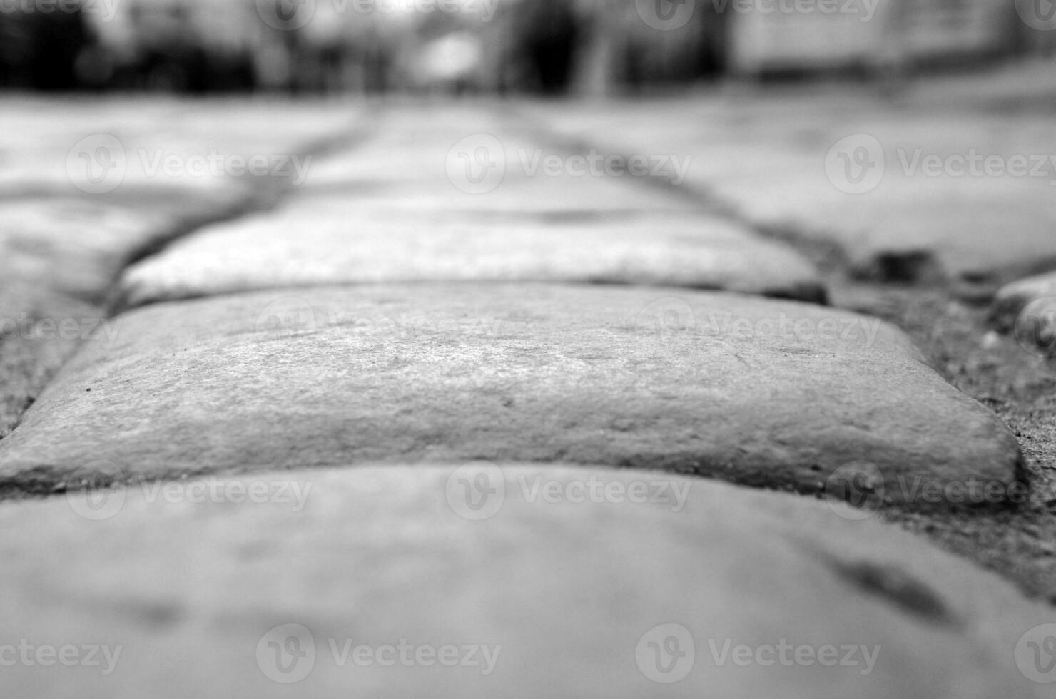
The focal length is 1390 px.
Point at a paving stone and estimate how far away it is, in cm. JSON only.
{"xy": [470, 254], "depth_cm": 37.7}
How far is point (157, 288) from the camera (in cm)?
33.8
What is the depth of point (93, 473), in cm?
21.6
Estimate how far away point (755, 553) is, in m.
0.189
